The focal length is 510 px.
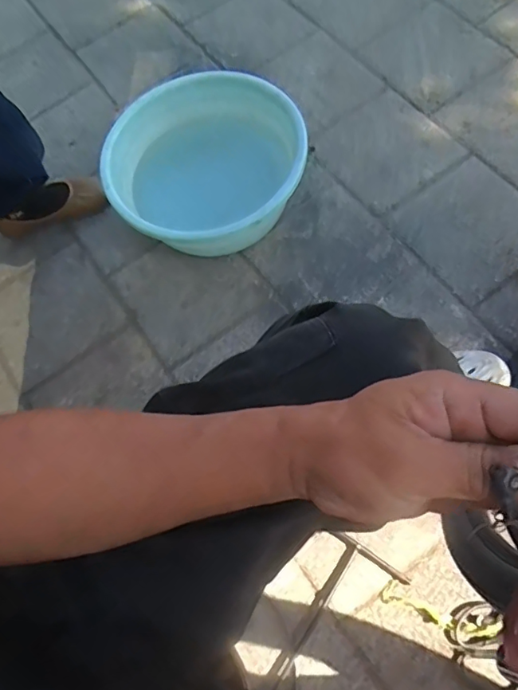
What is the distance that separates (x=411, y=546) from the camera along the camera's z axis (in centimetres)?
73.8

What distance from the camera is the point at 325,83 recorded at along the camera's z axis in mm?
1131

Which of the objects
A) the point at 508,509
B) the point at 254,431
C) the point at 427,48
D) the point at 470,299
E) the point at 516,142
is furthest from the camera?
the point at 427,48

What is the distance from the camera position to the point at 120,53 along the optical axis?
4.056 feet

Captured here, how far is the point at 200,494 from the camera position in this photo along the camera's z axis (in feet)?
0.948

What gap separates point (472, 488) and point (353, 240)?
754mm

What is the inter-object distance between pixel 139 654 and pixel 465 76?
1228 mm

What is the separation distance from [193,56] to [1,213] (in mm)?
786

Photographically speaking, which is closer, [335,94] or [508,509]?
[508,509]

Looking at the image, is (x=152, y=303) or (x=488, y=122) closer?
(x=152, y=303)

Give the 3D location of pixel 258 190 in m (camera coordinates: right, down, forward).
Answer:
(-0.001, -0.290, 0.964)

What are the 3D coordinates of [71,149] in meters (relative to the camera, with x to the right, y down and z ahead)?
(-0.374, -0.389, 1.024)

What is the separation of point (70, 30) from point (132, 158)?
1.821 feet

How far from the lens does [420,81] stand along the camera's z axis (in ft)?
3.675

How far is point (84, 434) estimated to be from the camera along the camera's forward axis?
30.0cm

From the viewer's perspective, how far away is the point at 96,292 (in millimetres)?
920

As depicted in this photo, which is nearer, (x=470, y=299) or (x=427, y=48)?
(x=470, y=299)

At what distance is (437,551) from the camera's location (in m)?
0.727

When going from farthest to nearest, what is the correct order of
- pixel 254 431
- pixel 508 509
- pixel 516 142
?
1. pixel 516 142
2. pixel 254 431
3. pixel 508 509

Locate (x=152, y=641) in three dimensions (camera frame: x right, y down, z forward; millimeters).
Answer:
(-70, 196, 339)

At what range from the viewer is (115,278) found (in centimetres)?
92.5

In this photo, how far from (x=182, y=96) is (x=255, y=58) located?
34.8 cm

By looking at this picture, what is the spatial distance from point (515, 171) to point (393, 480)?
3.172 ft
